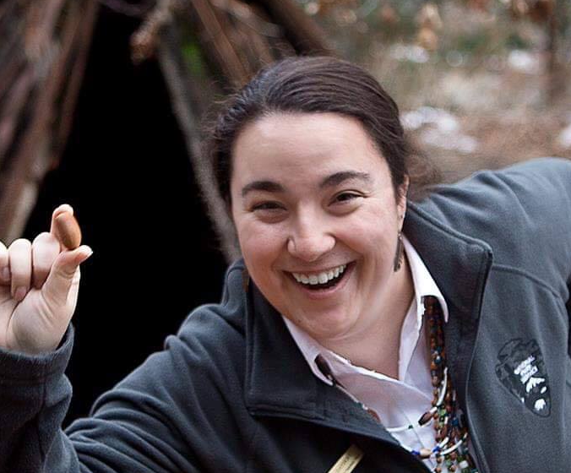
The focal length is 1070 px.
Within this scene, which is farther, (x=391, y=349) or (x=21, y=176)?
(x=21, y=176)

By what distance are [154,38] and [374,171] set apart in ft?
10.4

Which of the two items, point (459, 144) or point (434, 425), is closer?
point (434, 425)

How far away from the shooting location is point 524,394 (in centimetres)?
186

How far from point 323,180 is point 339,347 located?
31 centimetres

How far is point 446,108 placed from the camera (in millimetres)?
12185

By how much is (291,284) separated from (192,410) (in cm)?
26

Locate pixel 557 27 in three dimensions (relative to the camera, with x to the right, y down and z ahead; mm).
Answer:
(1174, -903, 4566)

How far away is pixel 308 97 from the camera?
5.88 feet

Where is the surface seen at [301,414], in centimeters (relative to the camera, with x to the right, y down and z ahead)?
(3, 29, 173)

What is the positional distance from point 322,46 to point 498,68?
11147mm

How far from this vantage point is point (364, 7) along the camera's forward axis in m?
6.41

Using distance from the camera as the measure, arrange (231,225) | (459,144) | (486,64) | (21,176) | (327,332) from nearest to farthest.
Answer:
(327,332)
(231,225)
(21,176)
(459,144)
(486,64)

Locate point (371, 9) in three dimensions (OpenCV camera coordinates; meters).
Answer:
(0.50, -1.30, 6.21)

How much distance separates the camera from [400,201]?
1.94 m

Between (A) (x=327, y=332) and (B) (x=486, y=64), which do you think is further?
(B) (x=486, y=64)

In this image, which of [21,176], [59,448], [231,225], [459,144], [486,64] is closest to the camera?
[59,448]

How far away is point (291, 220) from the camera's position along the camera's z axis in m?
1.75

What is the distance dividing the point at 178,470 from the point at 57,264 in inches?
17.0

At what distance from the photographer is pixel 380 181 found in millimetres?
1836

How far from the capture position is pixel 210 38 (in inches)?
188

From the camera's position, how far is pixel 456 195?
2.16 m

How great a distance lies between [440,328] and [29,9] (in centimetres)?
339
